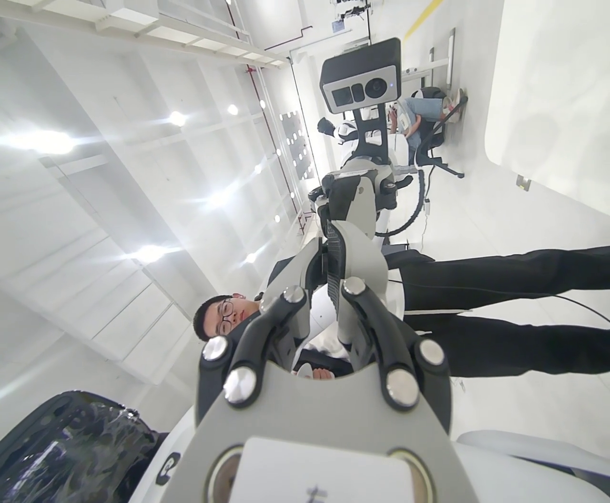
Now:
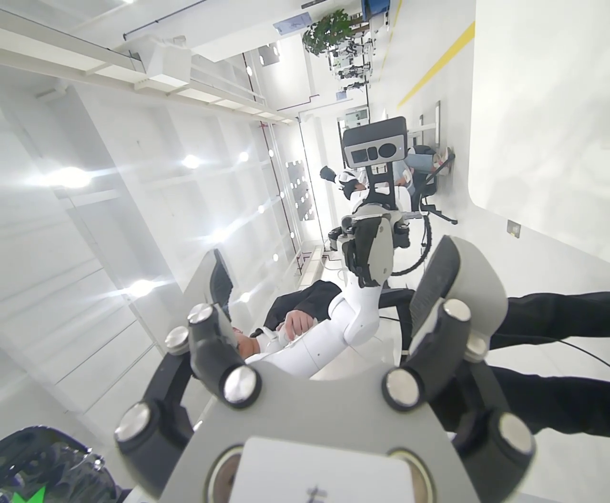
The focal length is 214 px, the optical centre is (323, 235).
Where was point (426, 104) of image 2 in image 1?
[438, 32]
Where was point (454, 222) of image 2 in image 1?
[461, 175]
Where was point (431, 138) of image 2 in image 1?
[442, 78]
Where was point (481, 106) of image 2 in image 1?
[511, 37]
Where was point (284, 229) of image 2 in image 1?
[284, 189]
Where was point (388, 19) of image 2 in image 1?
out of view
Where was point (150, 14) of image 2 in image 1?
out of view
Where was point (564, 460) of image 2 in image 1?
[544, 390]
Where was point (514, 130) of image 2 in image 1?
[550, 69]
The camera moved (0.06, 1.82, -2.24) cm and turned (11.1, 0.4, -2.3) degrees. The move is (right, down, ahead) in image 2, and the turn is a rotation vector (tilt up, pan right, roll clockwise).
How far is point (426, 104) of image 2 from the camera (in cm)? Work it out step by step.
In image 1: (438, 32)
Lens distortion: small
Without the rotation = (438, 32) rotated by (-11.1, -0.4, 2.3) degrees = (426, 104)
Parallax in x = 426 − 426 = 0 px, too small to triangulate
Depth by eye ≈ 285.3 cm
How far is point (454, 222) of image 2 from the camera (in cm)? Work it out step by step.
In image 1: (461, 175)
Lens distortion: small
Without the rotation = (461, 175) rotated by (-11.1, -0.4, 2.3) degrees = (456, 223)
Parallax in x = 456 − 454 = 2 px, too small to triangulate
Depth by eye ≈ 221.8 cm
